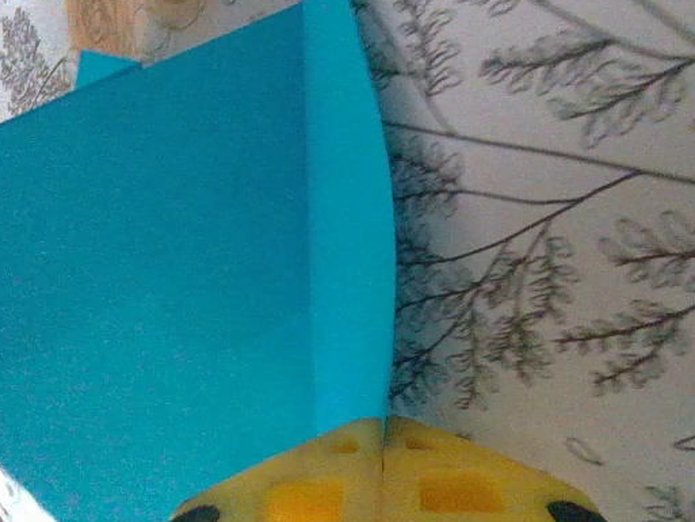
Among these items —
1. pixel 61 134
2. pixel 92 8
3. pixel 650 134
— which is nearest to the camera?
pixel 650 134

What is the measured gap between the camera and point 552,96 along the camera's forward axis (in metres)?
0.068

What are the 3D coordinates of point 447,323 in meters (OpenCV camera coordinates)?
(0.017, 0.011, 0.090)

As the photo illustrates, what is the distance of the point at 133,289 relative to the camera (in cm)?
10.0

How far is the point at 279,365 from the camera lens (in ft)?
0.357

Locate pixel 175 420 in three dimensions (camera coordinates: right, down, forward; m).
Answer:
(-0.035, 0.032, 0.109)

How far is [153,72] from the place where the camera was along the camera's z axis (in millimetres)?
92

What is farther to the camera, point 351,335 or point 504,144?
point 351,335

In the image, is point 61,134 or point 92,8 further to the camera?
point 92,8

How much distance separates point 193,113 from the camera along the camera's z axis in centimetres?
9.3

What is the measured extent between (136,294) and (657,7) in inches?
3.67

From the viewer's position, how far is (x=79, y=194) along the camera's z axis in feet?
0.308

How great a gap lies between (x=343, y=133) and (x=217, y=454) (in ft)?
0.235

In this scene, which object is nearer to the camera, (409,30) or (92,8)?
(409,30)

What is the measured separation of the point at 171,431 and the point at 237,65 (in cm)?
7.3

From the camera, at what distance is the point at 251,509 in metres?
0.064

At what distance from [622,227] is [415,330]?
0.133ft

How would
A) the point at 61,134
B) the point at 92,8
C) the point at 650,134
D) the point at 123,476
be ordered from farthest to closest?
the point at 92,8
the point at 123,476
the point at 61,134
the point at 650,134

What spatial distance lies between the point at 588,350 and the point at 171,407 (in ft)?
0.260

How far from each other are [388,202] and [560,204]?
28 mm

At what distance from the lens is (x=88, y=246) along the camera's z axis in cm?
9.6

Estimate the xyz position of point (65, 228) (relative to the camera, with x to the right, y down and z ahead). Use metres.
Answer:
(-0.049, -0.006, 0.094)

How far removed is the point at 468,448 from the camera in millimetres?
77
